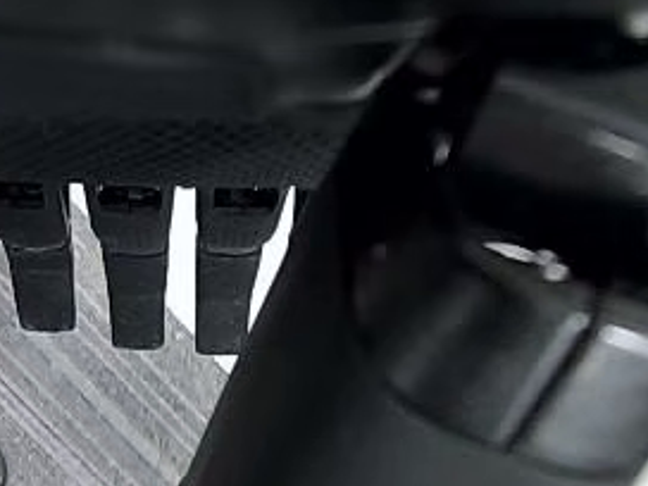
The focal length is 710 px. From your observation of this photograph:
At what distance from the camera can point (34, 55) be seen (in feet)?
0.174

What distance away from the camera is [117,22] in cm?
4.9

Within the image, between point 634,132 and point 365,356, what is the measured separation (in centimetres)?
2.1

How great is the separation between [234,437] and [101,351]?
557 mm

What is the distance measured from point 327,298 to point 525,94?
16 mm

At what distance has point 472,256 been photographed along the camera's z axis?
4.3 centimetres

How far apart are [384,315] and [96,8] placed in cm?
2.7

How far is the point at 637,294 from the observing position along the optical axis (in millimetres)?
45

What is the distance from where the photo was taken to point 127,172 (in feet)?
0.276

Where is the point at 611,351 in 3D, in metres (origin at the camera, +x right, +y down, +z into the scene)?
(0.016, 0.006, 0.043)

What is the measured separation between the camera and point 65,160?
0.081 metres

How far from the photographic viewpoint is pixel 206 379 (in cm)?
60.6

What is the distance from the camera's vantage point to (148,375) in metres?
0.584

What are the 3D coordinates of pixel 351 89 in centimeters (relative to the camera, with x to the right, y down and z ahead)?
(0.2, -1.1, 5.7)

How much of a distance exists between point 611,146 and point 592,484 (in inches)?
0.82

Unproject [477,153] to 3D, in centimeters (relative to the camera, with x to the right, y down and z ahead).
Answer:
(0.9, -0.5, 4.6)

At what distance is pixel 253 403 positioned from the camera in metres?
0.048
